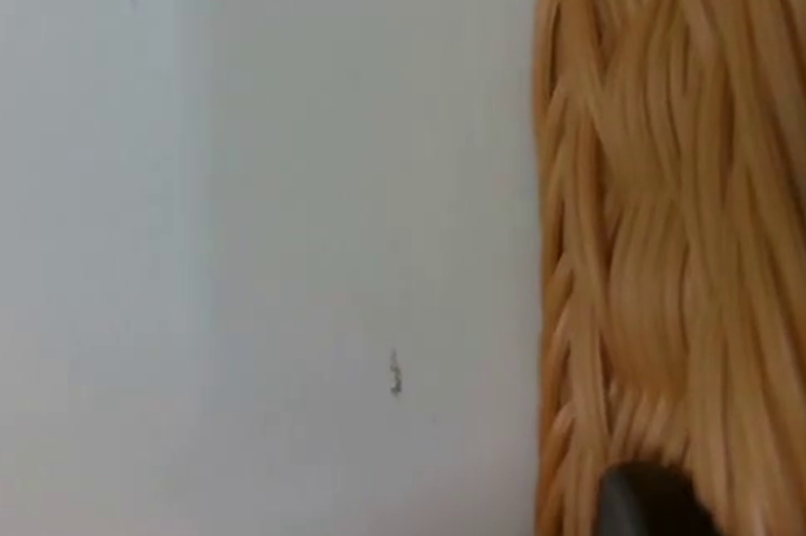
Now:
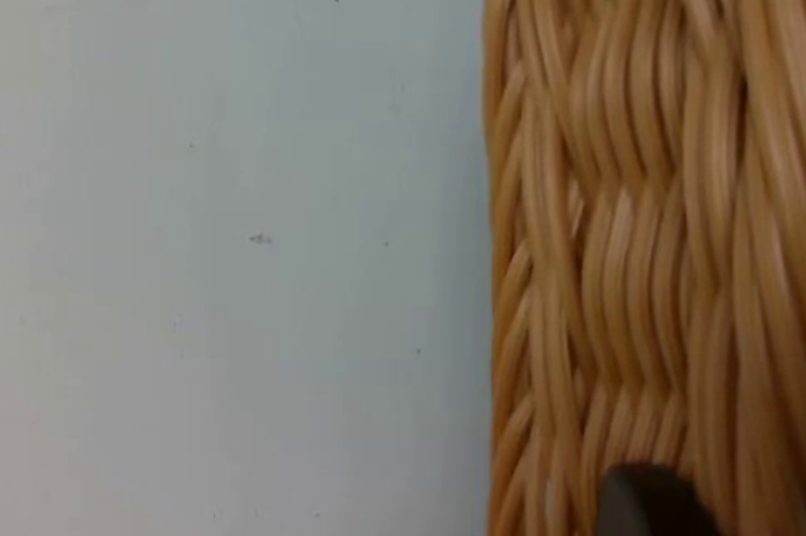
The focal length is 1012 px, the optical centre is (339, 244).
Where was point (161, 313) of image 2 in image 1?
out of view
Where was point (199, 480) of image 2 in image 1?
out of view
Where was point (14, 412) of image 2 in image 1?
out of view
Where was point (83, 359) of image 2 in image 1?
out of view
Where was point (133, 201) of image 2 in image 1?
out of view
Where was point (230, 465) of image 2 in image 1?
out of view
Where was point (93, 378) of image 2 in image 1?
out of view
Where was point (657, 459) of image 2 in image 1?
moved
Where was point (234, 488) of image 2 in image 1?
out of view
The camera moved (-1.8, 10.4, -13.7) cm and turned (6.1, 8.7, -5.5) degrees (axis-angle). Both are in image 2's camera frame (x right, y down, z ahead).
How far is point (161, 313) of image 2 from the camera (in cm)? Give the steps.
In image 1: out of view, so can't triangulate
Estimated depth ≈ 25.5 cm
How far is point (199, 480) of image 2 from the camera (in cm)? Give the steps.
In image 1: out of view, so can't triangulate
Estimated depth ≈ 25.9 cm
